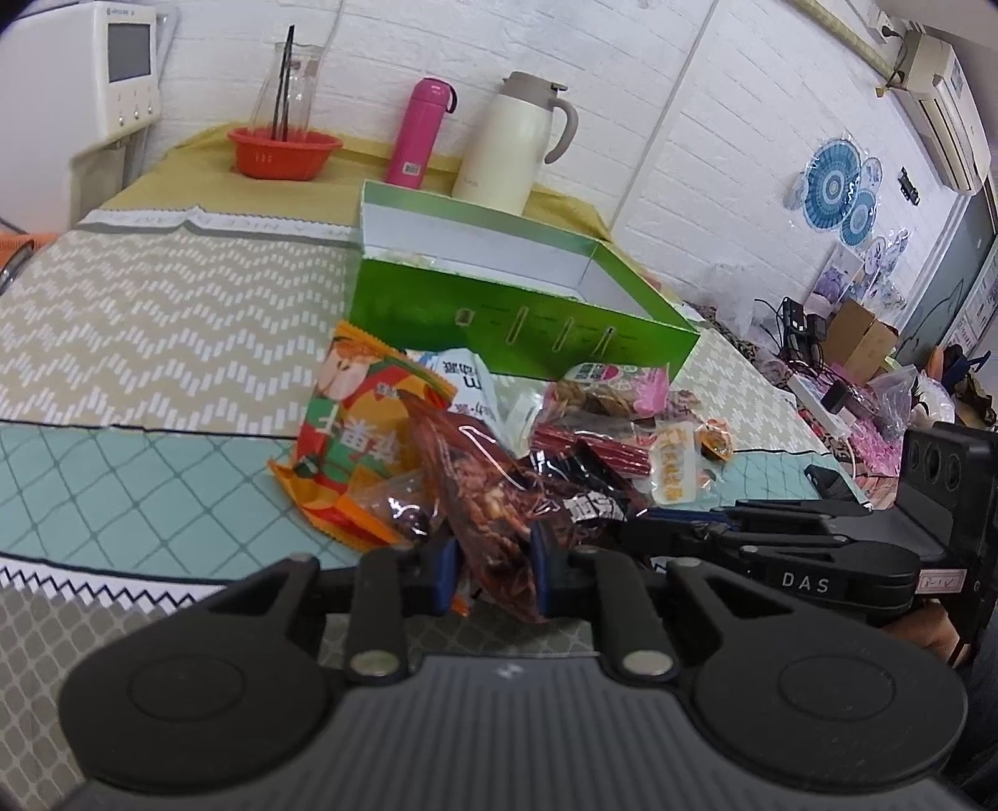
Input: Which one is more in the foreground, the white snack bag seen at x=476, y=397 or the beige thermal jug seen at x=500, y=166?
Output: The white snack bag
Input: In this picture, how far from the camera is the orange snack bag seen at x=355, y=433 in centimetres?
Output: 20.3 centimeters
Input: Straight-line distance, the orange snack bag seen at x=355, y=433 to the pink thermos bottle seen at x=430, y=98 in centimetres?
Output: 66.2 centimeters
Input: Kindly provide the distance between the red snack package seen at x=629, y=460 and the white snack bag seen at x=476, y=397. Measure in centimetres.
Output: 10.3 centimeters
